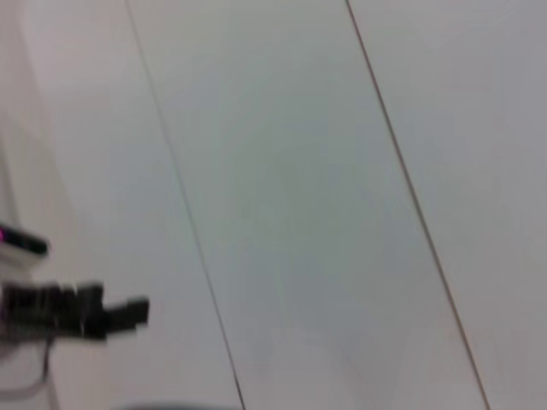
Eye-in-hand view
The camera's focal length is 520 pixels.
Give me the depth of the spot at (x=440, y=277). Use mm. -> 483 mm.
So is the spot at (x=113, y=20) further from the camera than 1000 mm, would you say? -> No.
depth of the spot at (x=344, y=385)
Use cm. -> 56.1 cm.
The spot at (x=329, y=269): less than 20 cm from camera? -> No.
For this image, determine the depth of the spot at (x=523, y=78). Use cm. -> 42.0 cm.
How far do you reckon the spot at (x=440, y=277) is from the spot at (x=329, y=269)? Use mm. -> 124 mm.
